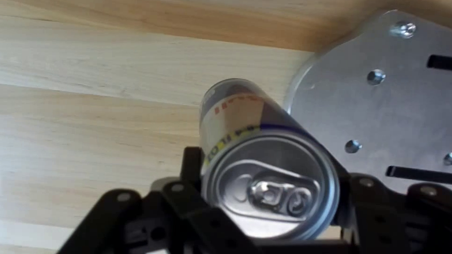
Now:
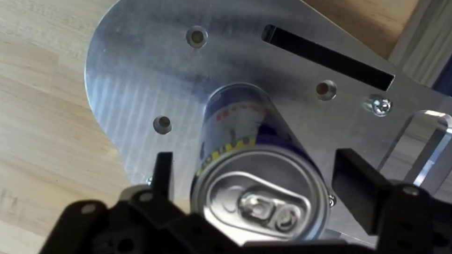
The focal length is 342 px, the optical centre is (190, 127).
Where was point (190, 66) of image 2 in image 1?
[372, 99]
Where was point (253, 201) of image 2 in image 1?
moved
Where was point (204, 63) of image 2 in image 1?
[382, 94]
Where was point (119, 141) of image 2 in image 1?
hidden
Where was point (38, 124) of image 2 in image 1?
hidden
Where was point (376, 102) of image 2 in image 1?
out of view
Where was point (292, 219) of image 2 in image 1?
moved
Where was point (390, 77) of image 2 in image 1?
out of view
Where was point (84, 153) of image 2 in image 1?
hidden
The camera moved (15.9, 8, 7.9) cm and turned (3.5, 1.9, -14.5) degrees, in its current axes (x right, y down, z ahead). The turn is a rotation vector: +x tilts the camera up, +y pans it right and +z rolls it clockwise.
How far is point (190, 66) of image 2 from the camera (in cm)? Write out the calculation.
Match in image 1: (372, 99)
Lens distortion: small
Corrected for the turn = (372, 99) rotated by (-3.5, -1.9, 14.5) degrees = (357, 164)
Shift in x = 357 - 190 = 167 px
Pixels from centre = 357 - 190 = 167 px
Depth = (focal length * move right - pixels from centre * move ahead) / shift = (342 * 15.9 - 167 * 7.9) / 167 = (5437.8 - 1319.3) / 167 = 4118.5 / 167 = 24.7 cm
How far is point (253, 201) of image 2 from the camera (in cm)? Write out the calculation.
Match in image 1: it moved, so can't triangulate
Estimated depth ~ 13.6 cm
